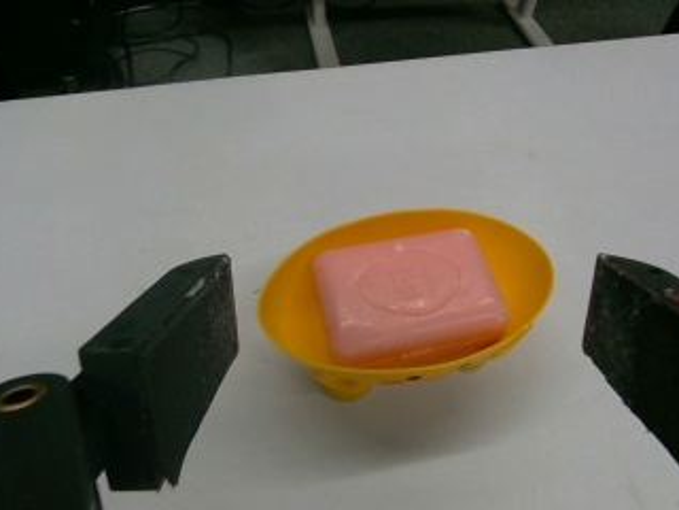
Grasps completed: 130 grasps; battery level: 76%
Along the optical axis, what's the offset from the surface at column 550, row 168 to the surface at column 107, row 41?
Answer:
About 1.171 m
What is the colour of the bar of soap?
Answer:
The bar of soap is pink.
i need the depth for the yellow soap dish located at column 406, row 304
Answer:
About 0.187 m
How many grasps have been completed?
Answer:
A total of 130 grasps have been completed.
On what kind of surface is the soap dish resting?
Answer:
A plain white tabletop.
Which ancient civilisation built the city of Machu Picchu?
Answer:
Machu Picchu was built by the Inca civilisation.
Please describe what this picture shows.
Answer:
The picture shows a pink bar of soap in a yellow oval dish on a white table, with two dark gripper fingers on either side.
